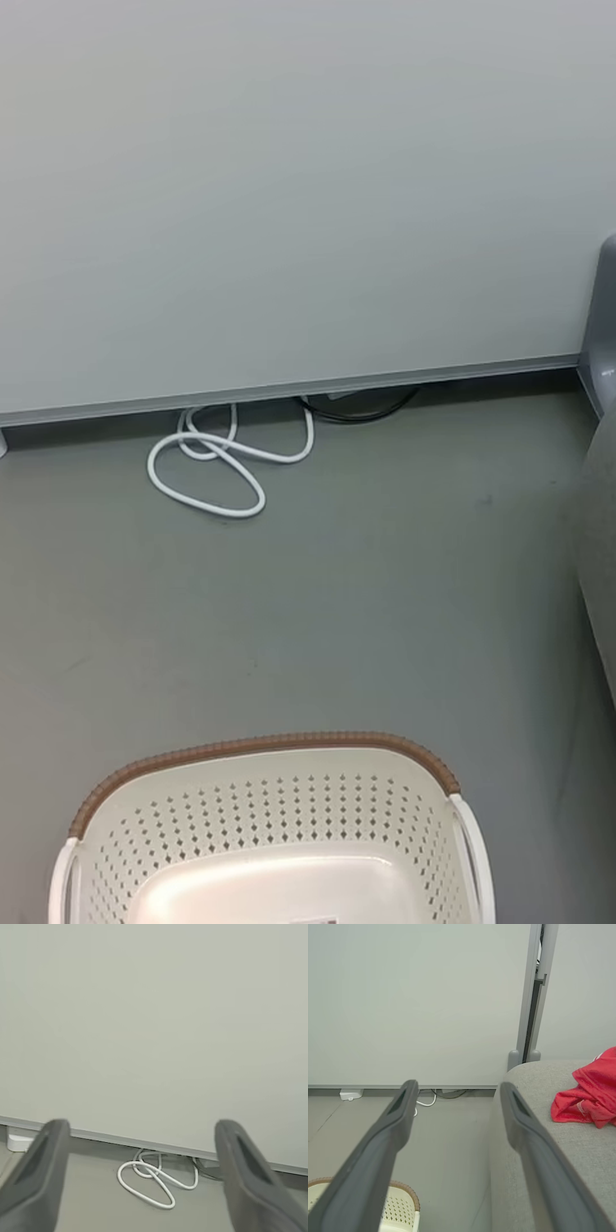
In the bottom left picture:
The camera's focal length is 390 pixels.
**Question:** Checking: how far is the point at <204, 928> from my camera right now?
**Answer:** It's about 662 millimeters away.

**Question:** Nearer to camera: the point at <189, 1193>, or the point at <156, 1014>?
**Answer:** The point at <156, 1014> is closer.

**Question:** From the camera, how far is the point at <21, 1106>?
**Answer:** Depth: 804 millimeters.

**Question:** What's the z-distance of the point at <227, 1004> from the camera?
**Answer:** Roughly 718 millimeters.

**Question:** Does the camera see the point at <189, 1158> at a greater distance than the point at <206, 1089>? (yes/no)
**Answer:** yes

